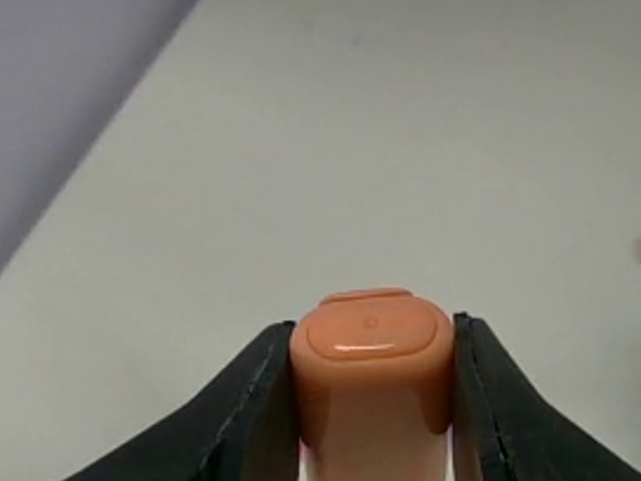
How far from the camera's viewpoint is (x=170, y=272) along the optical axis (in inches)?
23.21

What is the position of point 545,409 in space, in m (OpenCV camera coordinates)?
(0.025, 0.019, 0.102)

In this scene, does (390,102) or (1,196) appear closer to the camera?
(390,102)

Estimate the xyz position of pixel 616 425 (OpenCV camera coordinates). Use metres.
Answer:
(0.126, 0.079, 0.387)

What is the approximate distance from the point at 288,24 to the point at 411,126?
159 millimetres

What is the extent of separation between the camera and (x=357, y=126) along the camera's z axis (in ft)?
1.85

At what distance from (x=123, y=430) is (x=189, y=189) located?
0.16 m

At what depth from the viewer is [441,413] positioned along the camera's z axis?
0.14 m

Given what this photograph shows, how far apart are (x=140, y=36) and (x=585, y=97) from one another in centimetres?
38.1

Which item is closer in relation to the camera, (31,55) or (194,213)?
(194,213)

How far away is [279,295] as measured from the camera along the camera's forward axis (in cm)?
52.9

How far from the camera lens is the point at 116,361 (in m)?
0.57

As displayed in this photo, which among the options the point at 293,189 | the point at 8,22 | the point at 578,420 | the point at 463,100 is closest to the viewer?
the point at 578,420

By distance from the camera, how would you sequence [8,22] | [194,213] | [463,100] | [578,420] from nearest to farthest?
1. [578,420]
2. [463,100]
3. [194,213]
4. [8,22]

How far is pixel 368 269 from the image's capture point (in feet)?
1.65

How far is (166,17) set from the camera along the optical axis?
737 millimetres

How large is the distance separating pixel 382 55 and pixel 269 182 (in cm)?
10.7

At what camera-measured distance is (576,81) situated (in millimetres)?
490

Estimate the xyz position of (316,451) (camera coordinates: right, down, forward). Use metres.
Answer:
(0.000, 0.032, 0.141)

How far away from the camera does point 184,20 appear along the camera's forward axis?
0.74 metres

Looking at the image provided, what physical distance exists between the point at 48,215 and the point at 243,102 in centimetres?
17.1

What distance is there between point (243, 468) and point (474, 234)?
396 millimetres
